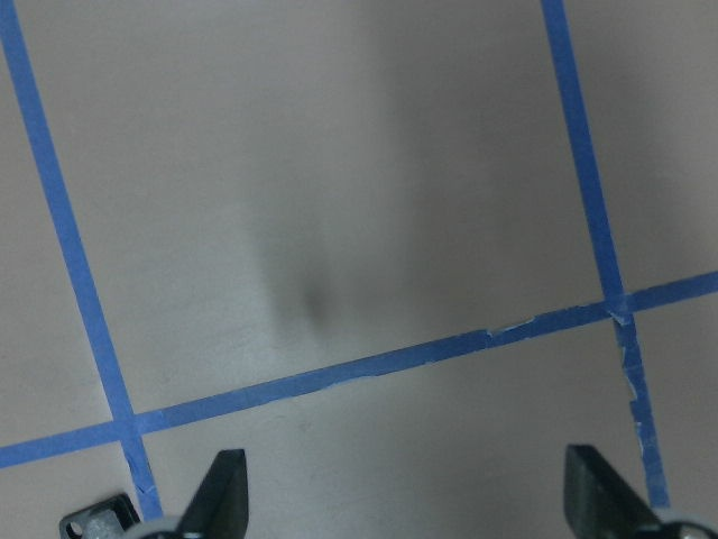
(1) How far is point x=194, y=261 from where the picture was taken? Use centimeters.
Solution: Maybe 24.3 cm.
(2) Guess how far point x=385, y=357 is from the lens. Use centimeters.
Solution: Approximately 24.8 cm.
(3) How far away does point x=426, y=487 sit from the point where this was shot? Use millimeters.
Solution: About 253 mm from the camera.
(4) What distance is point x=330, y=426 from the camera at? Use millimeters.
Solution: Its depth is about 250 mm.
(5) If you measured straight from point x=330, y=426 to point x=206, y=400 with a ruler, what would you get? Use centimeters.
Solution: approx 6.0 cm
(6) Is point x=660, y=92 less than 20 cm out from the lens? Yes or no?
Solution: no
